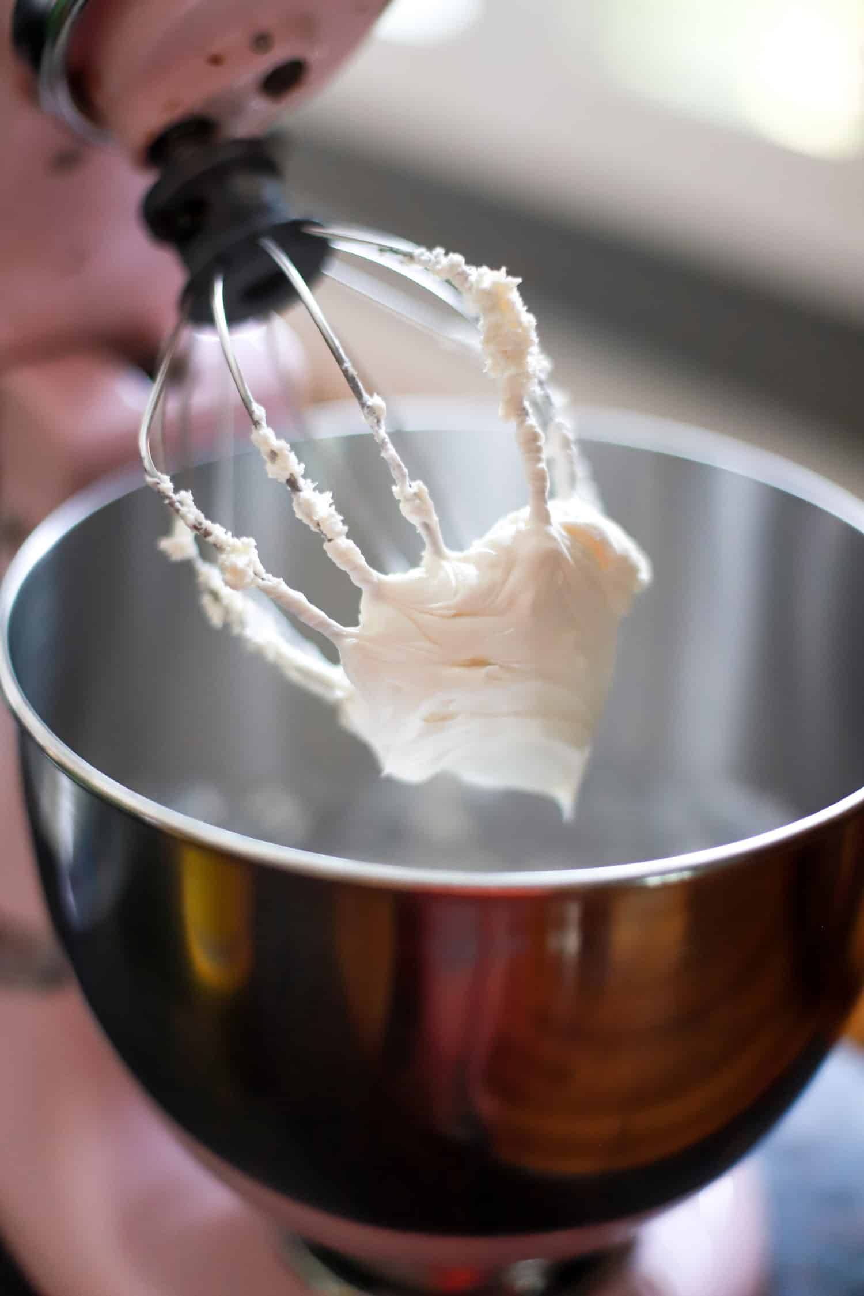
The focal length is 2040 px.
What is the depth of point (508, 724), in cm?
43.1
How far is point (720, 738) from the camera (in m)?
0.551
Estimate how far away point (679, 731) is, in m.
0.559
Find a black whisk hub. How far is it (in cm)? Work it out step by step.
Location: (231, 227)
Opposite edges: (188, 144), (275, 310)
Size in the image = sqrt((275 - 188)^2 + (310 - 144)^2) = 187 px
Real size: about 4.1 cm
Depth = focal length * real size / size in the image = 2040 * 4.1 / 187 = 44.7 cm
